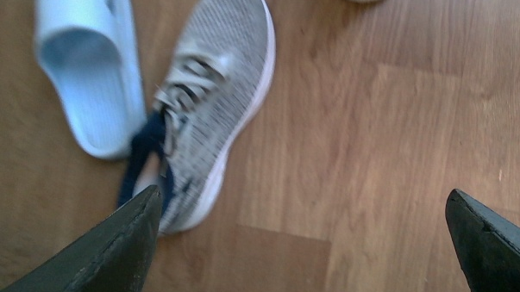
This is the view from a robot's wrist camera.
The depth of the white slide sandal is 34 cm.
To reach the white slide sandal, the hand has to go left.
